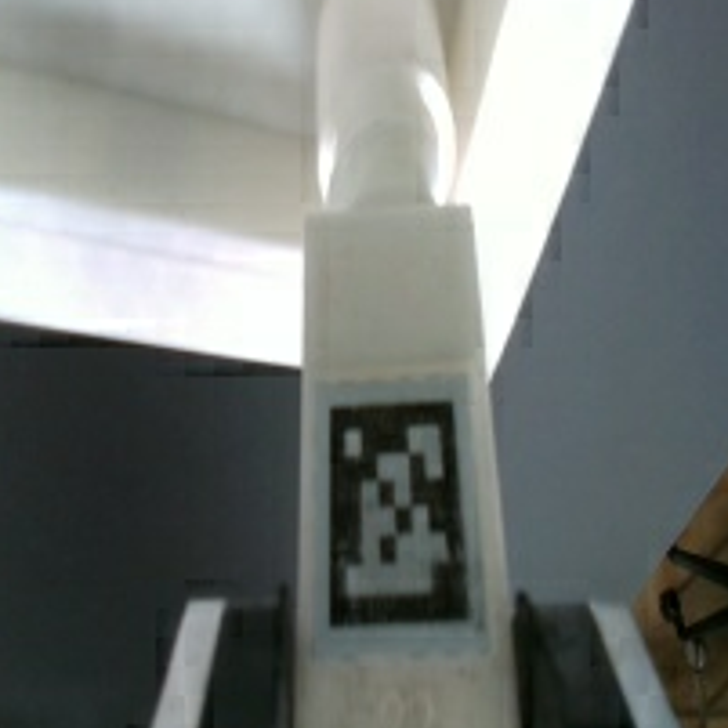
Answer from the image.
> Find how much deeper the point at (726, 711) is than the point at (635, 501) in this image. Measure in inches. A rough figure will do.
74 inches
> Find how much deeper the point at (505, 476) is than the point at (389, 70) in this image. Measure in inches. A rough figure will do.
6 inches
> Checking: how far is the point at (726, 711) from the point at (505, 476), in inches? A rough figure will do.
94 inches
